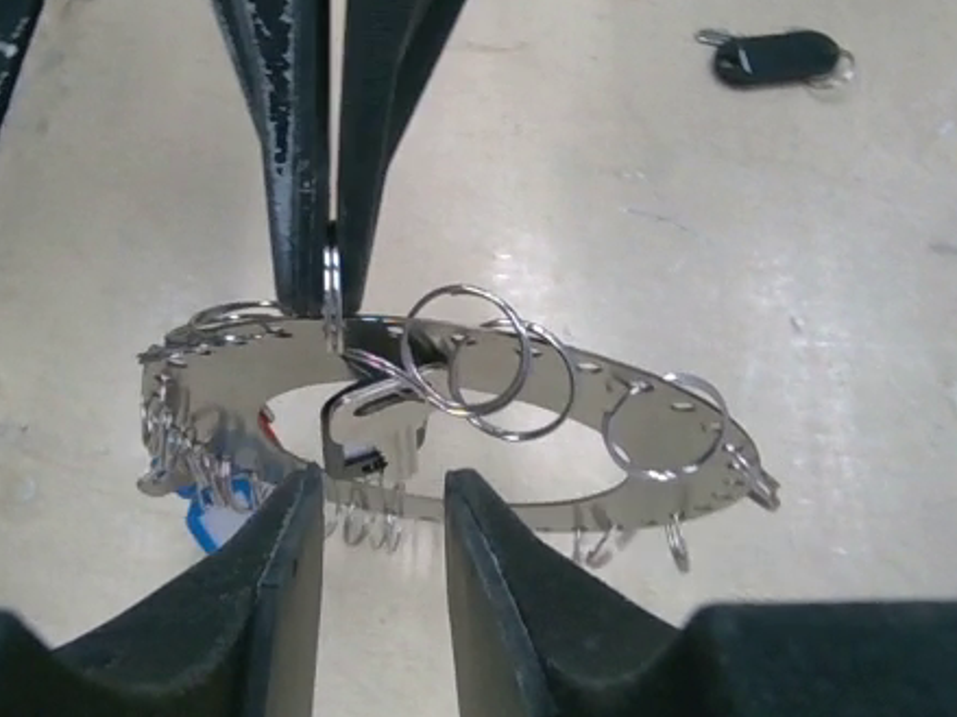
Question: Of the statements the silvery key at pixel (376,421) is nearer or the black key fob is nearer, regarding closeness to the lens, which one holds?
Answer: the silvery key is nearer

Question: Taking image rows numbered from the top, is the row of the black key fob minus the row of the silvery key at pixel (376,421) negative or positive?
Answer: negative

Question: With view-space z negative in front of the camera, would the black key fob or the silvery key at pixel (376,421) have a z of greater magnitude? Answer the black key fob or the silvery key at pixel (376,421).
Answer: the black key fob

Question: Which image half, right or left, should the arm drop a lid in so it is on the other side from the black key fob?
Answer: left

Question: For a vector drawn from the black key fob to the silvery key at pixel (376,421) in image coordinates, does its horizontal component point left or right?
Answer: left

